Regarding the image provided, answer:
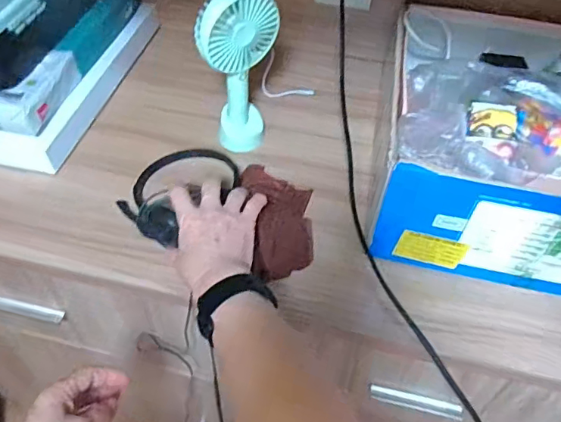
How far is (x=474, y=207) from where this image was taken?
1.510 feet

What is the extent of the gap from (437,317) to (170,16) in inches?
24.58

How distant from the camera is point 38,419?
407 millimetres

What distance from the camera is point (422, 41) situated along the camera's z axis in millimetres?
655

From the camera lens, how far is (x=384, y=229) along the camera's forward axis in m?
0.518

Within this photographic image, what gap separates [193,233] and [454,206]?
249 millimetres

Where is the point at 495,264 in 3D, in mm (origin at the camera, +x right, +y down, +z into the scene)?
(221, 51, 519)

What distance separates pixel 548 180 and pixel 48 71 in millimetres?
570

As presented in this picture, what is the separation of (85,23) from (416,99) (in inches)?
18.47

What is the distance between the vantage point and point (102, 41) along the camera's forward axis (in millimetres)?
692

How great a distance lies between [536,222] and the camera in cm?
45.6

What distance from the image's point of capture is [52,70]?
0.584 meters

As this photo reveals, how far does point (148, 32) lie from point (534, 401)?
726 mm

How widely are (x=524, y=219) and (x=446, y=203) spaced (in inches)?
2.72

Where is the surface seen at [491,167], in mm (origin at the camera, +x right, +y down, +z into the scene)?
(188, -42, 437)

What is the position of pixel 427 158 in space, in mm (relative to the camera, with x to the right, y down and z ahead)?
(133, -50, 443)

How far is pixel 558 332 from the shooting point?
53.3cm

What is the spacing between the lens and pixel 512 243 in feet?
1.598
